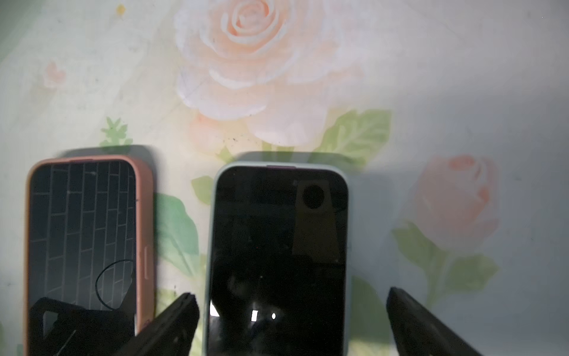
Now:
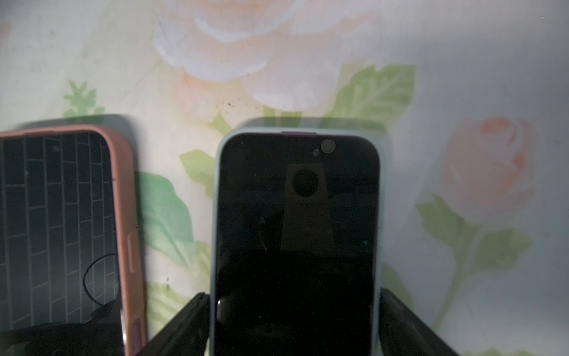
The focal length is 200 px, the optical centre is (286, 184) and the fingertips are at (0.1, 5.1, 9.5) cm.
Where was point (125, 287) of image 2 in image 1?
[140, 291]
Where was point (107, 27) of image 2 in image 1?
[140, 76]
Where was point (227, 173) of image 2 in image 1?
[222, 199]
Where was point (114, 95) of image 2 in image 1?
[141, 130]
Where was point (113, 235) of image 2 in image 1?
[128, 245]
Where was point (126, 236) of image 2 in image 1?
[143, 248]
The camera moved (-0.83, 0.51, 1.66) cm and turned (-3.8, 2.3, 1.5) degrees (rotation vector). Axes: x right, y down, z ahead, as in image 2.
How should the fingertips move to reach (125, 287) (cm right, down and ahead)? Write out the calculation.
Match in image 1: (140, 291)
Lens distortion: small
Corrected for the turn = (140, 291) rotated by (3.8, -2.3, -1.5) degrees = (135, 281)
Parallax in x = 135 - 125 = 10 px
Pixels from centre = 135 - 286 = -151 px
Depth = (focal length * move right - pixels from centre * move ahead) / parallax = (200 * (-0.83) - (-151) * 1.66) / 10 = (-166 - (-250.66)) / 10 = 84.66 / 10 = 8.5 cm
Right of the camera ~ -6.9 cm
Down from the camera ~ 4.1 cm
Offset = (right, down, depth) - fingertips = (-6.9, 4.1, 8.5) - (0.1, 5.1, 9.5) = (-7.0, -1.0, -1.0) cm
Would the fingertips close on that exact spot? no
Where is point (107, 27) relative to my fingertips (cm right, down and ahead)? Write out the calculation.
Match in image 1: (140, 76)
Lens distortion: small
Corrected for the turn = (140, 76) rotated by (3.8, -2.3, -1.5) degrees = (118, 59)
Parallax in y = 59 - 27 = 32 px
Pixels from centre = 59 - 184 = -125 px
Depth = (focal length * move down - pixels from centre * move ahead) / parallax = (200 * 0.51 - (-125) * 1.66) / 32 = (102 - (-207.5)) / 32 = 309.5 / 32 = 9.7 cm
Right of the camera ~ -8.7 cm
Down from the camera ~ -7.1 cm
Offset = (right, down, depth) - fingertips = (-8.7, -7.1, 9.7) - (0.1, 5.1, 9.5) = (-8.8, -12.2, 0.2) cm
Would the fingertips close on that exact spot? no
